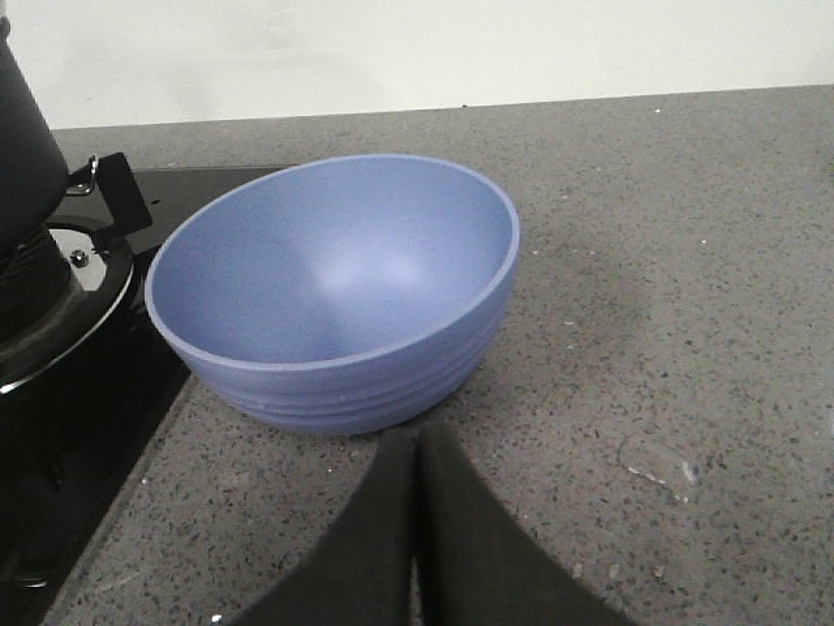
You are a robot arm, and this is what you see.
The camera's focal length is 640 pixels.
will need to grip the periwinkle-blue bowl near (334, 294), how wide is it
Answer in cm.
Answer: 13.5 cm.
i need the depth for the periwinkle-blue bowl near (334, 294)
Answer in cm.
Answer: 32.8 cm.
